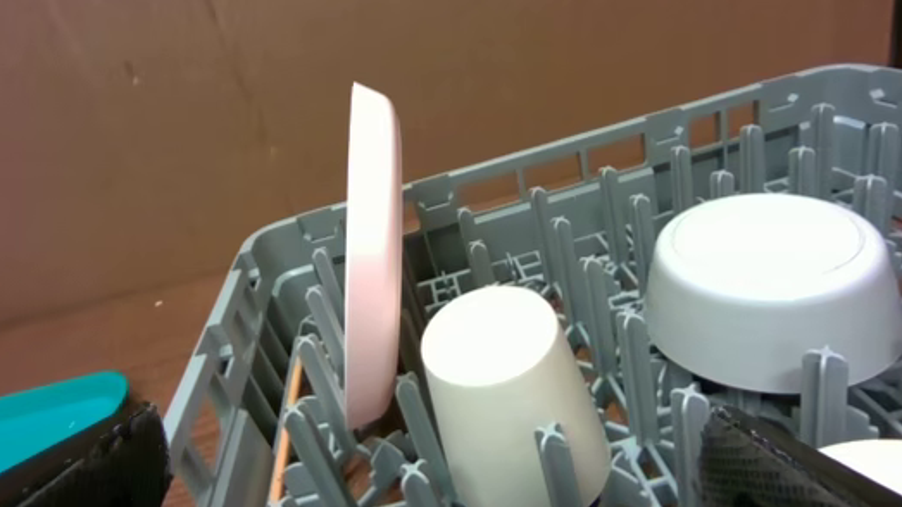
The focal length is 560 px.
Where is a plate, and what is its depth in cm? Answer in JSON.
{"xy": [375, 249], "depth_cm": 22.7}
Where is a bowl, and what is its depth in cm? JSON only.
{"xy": [773, 292], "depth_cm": 23.6}
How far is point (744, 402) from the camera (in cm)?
26.0
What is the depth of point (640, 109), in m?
0.59
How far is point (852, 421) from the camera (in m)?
0.22
